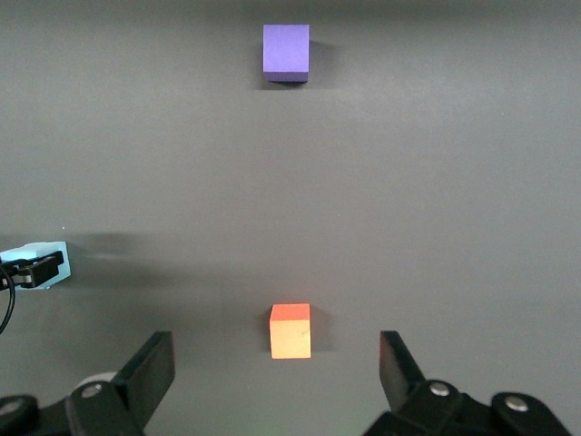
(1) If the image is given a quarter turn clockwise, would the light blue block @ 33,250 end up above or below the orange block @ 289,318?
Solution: above
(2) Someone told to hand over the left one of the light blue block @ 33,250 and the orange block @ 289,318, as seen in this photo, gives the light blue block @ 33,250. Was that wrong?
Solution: no
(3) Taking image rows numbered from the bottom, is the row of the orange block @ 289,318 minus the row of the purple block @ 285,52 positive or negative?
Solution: negative
